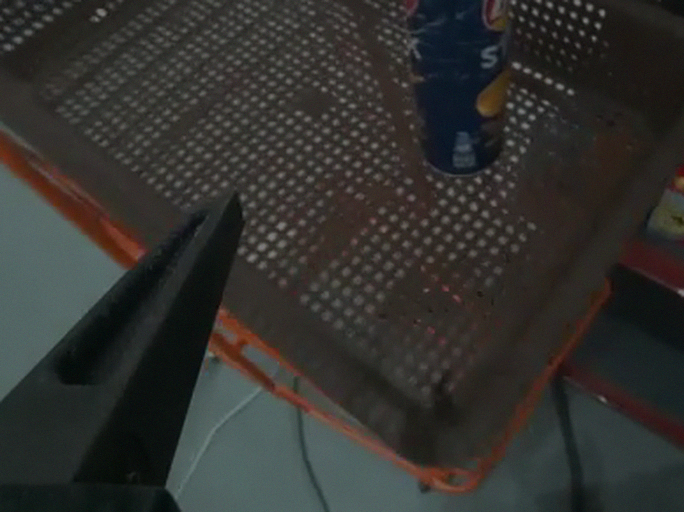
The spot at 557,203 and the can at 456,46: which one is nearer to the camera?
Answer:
the can at 456,46
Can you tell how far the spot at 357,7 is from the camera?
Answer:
533 mm
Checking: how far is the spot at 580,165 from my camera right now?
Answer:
424 mm
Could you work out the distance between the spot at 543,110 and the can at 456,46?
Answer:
169 mm
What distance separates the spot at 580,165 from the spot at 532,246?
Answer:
81 mm
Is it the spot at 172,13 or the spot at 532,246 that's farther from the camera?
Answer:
the spot at 172,13
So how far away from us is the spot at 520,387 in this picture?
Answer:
292 mm
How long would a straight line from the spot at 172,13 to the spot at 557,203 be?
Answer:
397 mm
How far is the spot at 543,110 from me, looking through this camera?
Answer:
450 mm
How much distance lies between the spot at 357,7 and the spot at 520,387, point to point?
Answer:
392 mm
